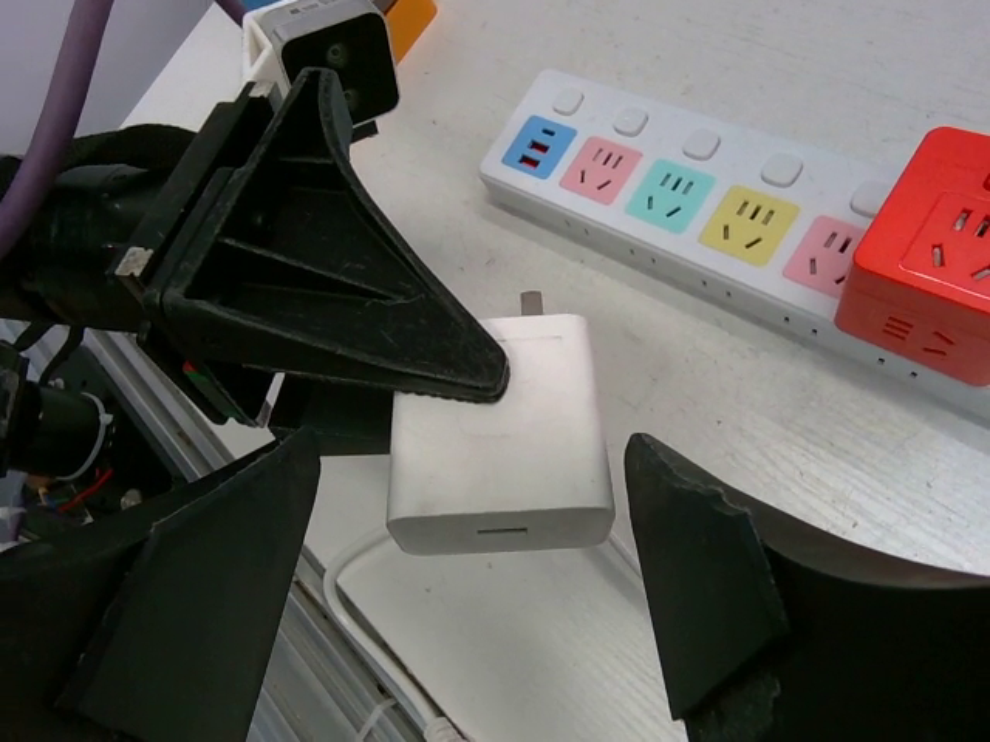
**Question:** Cropping away the half of the image without the power strip, which half would be kept, left or right?
Options: right | left
**Answer:** right

**Question:** Would the test x < width / 2 evaluate to true for the power strip?
Options: yes | no
**Answer:** no

**Question:** If the charger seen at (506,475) is ranked as more distant from the camera than the power strip, is that ranking correct or wrong?
Options: wrong | correct
**Answer:** wrong

